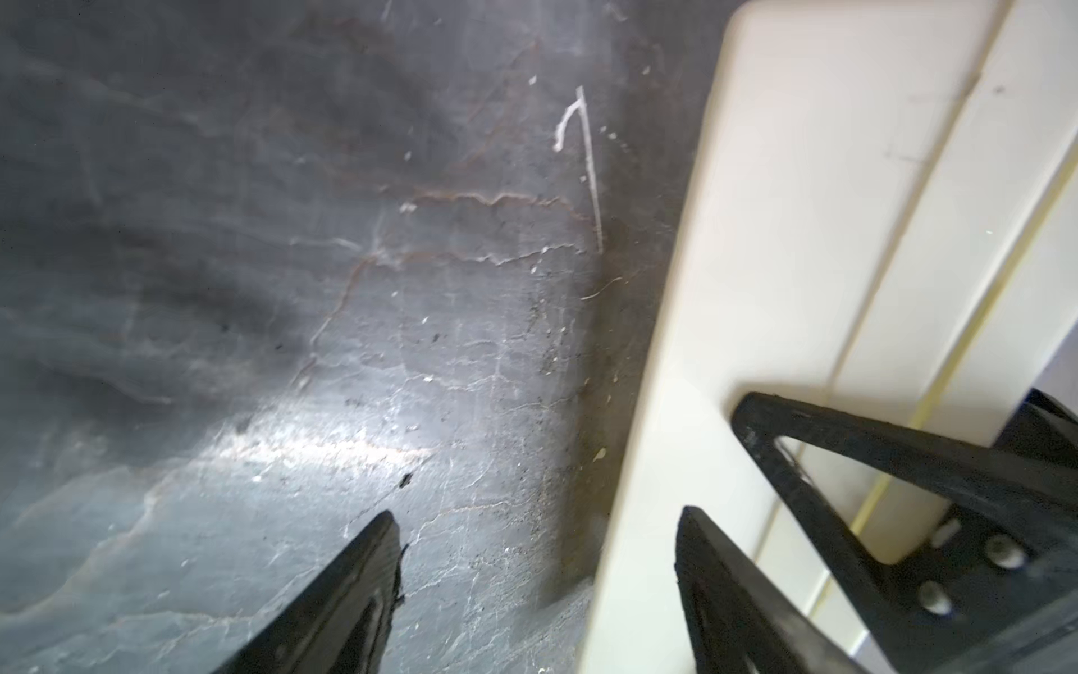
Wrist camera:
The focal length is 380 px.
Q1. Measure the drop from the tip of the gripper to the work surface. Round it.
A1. around 7 cm

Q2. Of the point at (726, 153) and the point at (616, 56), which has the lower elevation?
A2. the point at (616, 56)

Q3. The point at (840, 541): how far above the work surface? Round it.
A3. around 12 cm

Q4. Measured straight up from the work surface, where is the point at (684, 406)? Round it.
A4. around 7 cm

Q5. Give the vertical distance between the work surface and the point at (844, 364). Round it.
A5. around 10 cm

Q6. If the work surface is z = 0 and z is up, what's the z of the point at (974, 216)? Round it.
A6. around 12 cm

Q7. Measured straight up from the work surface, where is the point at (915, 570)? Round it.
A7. around 13 cm

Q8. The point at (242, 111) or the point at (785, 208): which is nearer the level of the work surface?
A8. the point at (242, 111)

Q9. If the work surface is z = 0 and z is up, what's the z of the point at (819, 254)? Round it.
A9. around 9 cm

